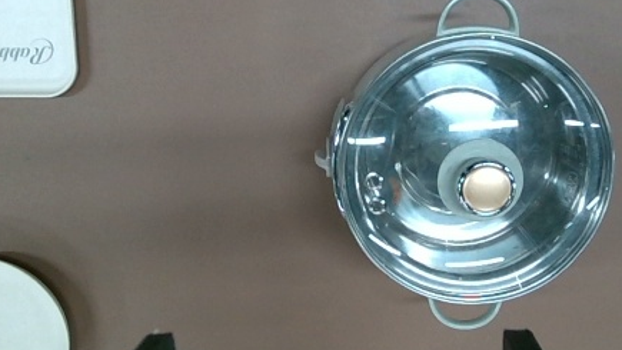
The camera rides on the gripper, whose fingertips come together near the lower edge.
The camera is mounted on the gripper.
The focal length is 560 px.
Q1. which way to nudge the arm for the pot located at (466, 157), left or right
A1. right

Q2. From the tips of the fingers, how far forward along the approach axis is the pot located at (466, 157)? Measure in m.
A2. 0.287 m

